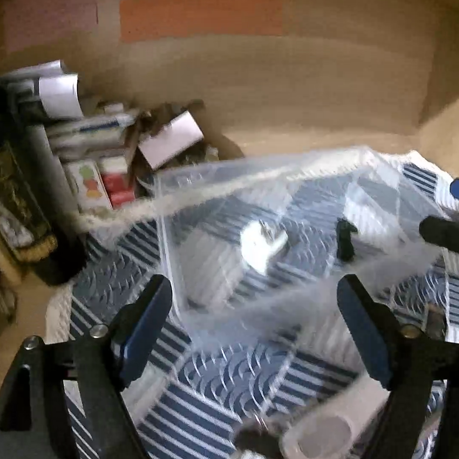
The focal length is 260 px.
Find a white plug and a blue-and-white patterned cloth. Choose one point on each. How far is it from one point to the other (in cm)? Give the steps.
White plug: pixel (262, 244), depth ≈ 23.3 cm
Blue-and-white patterned cloth: pixel (204, 416), depth ≈ 14.3 cm
Gap in the image plane ≈ 12.5 cm
Depth gap = 23.3 - 14.3 = 9.0 cm
Straight-line distance = √(gap in the image plane² + depth gap²) = √(12.5² + 9.0²) = 15.4 cm
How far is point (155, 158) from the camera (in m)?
0.280
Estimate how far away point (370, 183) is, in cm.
31.2
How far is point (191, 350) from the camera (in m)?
0.182
